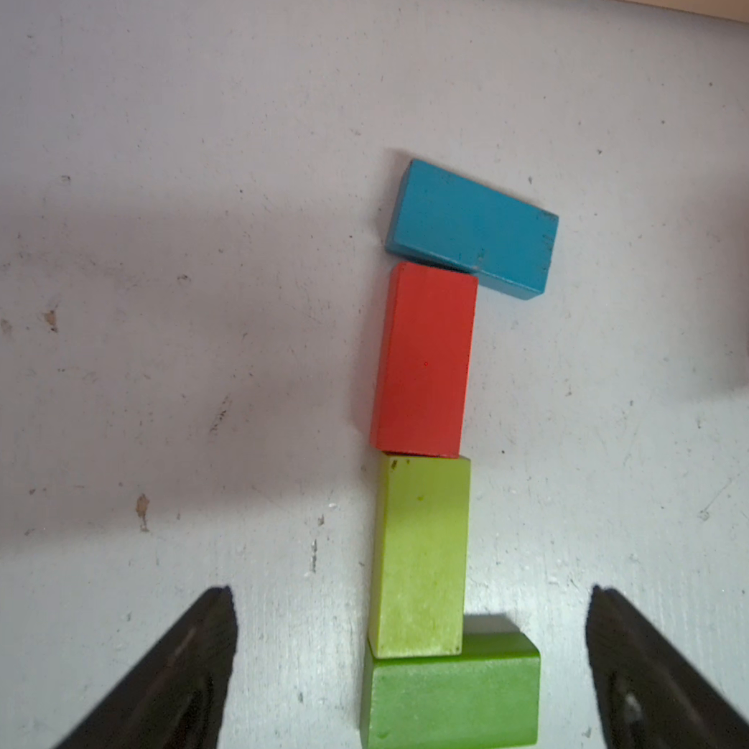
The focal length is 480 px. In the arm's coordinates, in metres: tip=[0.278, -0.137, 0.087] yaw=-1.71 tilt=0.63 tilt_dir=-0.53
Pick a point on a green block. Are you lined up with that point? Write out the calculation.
Green block: pixel (449, 696)
Going straight down, the gripper lands at: (349, 527)
Gap right in the image ≈ 0.031 m
Gap up in the image ≈ -0.050 m
Image right, in the arm's axes = (cos(yaw), sin(yaw)) = (cos(-1.71), sin(-1.71)) = (-0.139, -0.990)
Image up, in the arm's axes = (-sin(yaw), cos(yaw)) = (0.990, -0.139)
Move = gap right · image right + gap up · image up = 0.031 · (-0.139, -0.990) + (-0.050) · (0.990, -0.139) = (-0.054, -0.024) m
Goal = tip + move = (0.278, -0.137) + (-0.054, -0.024) = (0.224, -0.161) m
Length of the move = √((-0.054)² + (-0.024)²) = 0.059 m
Lined up (within 0.02 m)? 0.059 ≥ 0.02, so no
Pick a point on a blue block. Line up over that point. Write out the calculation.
Blue block: pixel (473, 227)
Going straight down, the gripper lands at: (349, 527)
Gap right in the image ≈ 0.039 m
Gap up in the image ≈ 0.095 m
Image right, in the arm's axes = (cos(yaw), sin(yaw)) = (cos(-1.71), sin(-1.71)) = (-0.139, -0.990)
Image up, in the arm's axes = (-sin(yaw), cos(yaw)) = (0.990, -0.139)
Move = gap right · image right + gap up · image up = 0.039 · (-0.139, -0.990) + 0.095 · (0.990, -0.139) = (0.089, -0.052) m
Goal = tip + move = (0.278, -0.137) + (0.089, -0.052) = (0.367, -0.189) m
Length of the move = √(0.089² + (-0.052)²) = 0.103 m
Lined up before the move (within 0.02 m)? 0.103 ≥ 0.02, so no
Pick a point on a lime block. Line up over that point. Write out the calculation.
Lime block: pixel (420, 555)
Going straight down, the gripper lands at: (349, 527)
Gap right in the image ≈ 0.021 m
Gap up in the image ≈ -0.007 m
Image right, in the arm's axes = (cos(yaw), sin(yaw)) = (cos(-1.71), sin(-1.71)) = (-0.139, -0.990)
Image up, in the arm's axes = (-sin(yaw), cos(yaw)) = (0.990, -0.139)
Move = gap right · image right + gap up · image up = 0.021 · (-0.139, -0.990) + (-0.007) · (0.990, -0.139) = (-0.010, -0.020) m
Goal = tip + move = (0.278, -0.137) + (-0.010, -0.020) = (0.268, -0.157) m
Length of the move = √((-0.010)² + (-0.020)²) = 0.022 m
Lined up before the move (within 0.02 m)? 0.022 ≥ 0.02, so no
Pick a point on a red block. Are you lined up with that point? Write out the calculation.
Red block: pixel (423, 362)
Going straight down, the gripper lands at: (349, 527)
Gap right in the image ≈ 0.021 m
Gap up in the image ≈ 0.051 m
Image right, in the arm's axes = (cos(yaw), sin(yaw)) = (cos(-1.71), sin(-1.71)) = (-0.139, -0.990)
Image up, in the arm's axes = (-sin(yaw), cos(yaw)) = (0.990, -0.139)
Move = gap right · image right + gap up · image up = 0.021 · (-0.139, -0.990) + 0.051 · (0.990, -0.139) = (0.048, -0.028) m
Goal = tip + move = (0.278, -0.137) + (0.048, -0.028) = (0.326, -0.165) m
Length of the move = √(0.048² + (-0.028)²) = 0.056 m
Lined up (within 0.02 m)? 0.056 ≥ 0.02, so no
